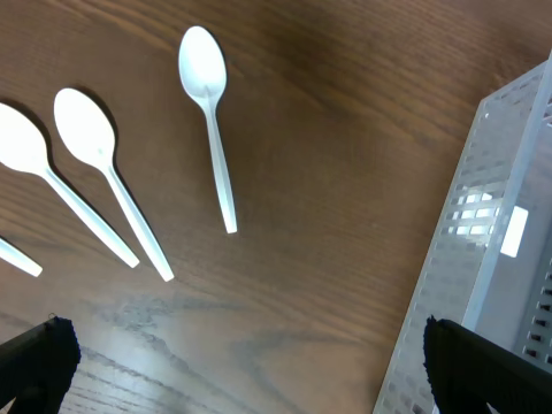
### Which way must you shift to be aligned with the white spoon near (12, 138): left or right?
Left

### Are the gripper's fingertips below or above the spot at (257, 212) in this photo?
Below

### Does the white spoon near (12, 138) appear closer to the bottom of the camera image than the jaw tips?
No

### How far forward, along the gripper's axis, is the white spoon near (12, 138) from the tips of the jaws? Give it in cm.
20.8 cm

